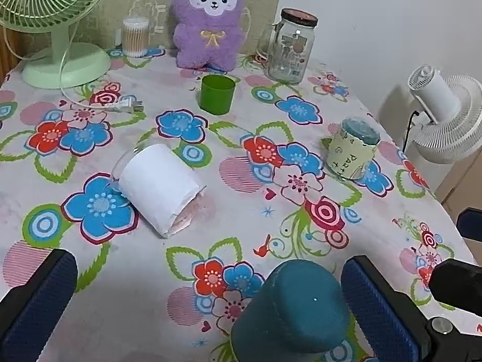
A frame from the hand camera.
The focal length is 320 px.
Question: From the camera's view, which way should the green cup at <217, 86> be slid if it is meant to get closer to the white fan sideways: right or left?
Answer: right

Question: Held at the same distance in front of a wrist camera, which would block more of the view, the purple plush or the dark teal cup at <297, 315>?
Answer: the purple plush

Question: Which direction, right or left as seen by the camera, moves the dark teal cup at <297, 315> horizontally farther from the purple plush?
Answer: right

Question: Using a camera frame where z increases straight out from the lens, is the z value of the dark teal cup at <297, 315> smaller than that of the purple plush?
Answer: yes

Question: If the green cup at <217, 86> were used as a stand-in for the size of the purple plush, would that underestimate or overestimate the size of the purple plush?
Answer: underestimate

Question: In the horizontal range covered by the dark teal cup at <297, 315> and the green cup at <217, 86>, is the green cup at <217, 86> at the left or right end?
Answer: left

